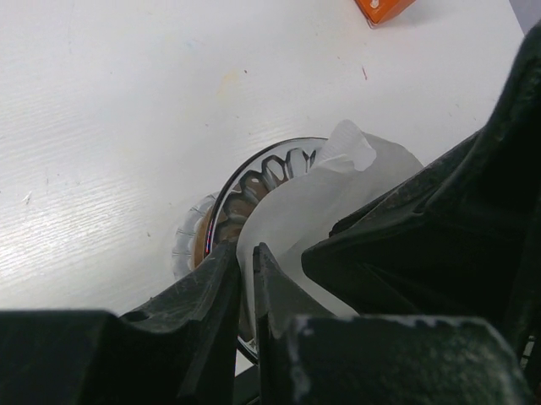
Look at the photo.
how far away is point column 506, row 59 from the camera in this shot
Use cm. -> 50.6 cm
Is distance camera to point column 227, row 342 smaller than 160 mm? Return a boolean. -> True
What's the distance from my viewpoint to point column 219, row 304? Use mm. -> 93 mm
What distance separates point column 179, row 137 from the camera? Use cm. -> 31.6 cm
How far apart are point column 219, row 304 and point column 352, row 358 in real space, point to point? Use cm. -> 6.6 cm
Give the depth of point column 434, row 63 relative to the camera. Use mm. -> 451 mm
